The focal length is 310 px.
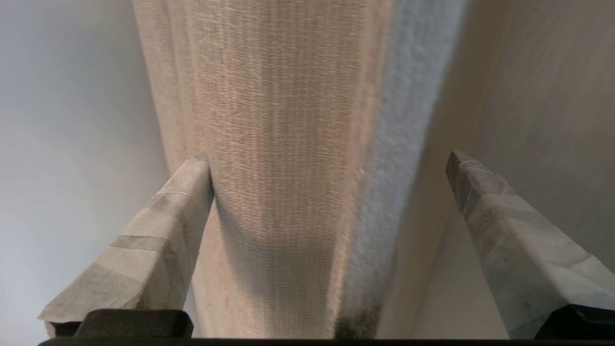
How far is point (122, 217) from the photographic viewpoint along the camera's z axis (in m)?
0.517

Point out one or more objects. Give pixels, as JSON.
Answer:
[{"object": "beige drape", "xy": [288, 168]}]
